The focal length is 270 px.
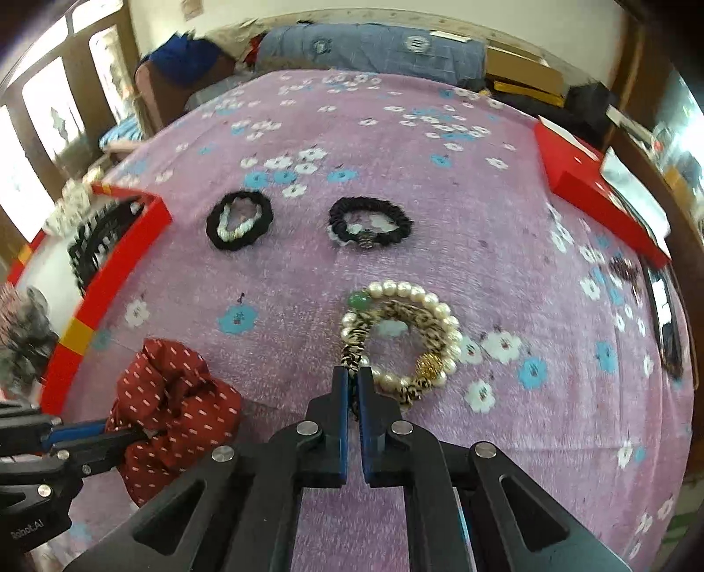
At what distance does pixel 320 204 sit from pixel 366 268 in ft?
0.236

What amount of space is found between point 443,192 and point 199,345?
22.6 cm

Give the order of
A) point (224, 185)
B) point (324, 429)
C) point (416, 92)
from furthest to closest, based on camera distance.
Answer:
point (416, 92) → point (224, 185) → point (324, 429)

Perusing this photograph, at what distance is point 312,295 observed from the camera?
0.165 meters

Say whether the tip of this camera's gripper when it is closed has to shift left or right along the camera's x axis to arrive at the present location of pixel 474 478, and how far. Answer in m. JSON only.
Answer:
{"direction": "right", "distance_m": 0.034}

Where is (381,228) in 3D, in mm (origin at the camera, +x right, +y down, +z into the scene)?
(25, -56, 193)

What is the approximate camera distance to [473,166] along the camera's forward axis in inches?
9.47

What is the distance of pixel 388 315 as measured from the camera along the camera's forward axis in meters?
0.158

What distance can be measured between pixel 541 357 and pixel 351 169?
22.1 cm

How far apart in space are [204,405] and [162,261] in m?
0.137

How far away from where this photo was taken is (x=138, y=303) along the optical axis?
16.1 cm

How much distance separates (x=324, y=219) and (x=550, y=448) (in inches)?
8.81

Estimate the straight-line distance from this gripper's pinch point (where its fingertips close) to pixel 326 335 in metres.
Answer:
0.033

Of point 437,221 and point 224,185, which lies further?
point 224,185

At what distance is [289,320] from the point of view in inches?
6.17

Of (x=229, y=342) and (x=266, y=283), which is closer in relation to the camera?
(x=229, y=342)

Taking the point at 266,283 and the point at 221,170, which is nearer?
the point at 266,283

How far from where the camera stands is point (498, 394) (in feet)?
0.436

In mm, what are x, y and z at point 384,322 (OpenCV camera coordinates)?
(22, 11, 157)

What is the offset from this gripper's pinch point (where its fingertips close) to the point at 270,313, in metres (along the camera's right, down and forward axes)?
(-0.048, -0.030, 0.029)

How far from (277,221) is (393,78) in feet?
1.436

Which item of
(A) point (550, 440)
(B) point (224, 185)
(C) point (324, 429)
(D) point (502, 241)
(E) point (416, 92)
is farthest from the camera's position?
(E) point (416, 92)

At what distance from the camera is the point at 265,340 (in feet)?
0.493

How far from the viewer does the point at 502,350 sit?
14.6cm

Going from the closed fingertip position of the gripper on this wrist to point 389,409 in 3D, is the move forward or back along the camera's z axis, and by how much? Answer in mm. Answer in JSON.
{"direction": "back", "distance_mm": 37}

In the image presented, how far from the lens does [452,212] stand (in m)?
0.202

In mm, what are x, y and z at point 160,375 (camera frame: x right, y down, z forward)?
(-92, 35, 106)
